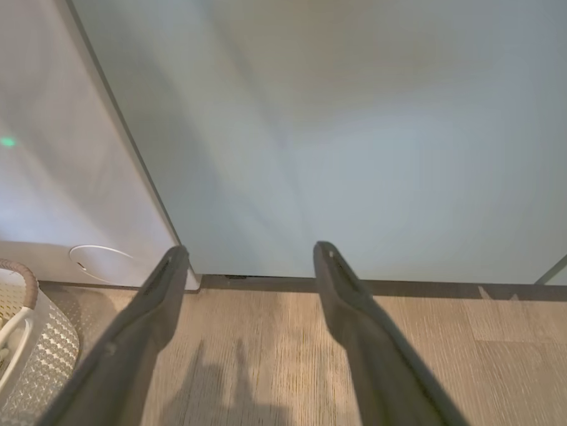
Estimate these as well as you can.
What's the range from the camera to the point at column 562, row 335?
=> Approximately 0.425 m.
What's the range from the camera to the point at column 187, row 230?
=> Approximately 0.320 m.
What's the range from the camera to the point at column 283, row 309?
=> Approximately 0.449 m.
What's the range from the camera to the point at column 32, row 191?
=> Approximately 0.279 m.
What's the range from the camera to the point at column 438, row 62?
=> Approximately 0.185 m.
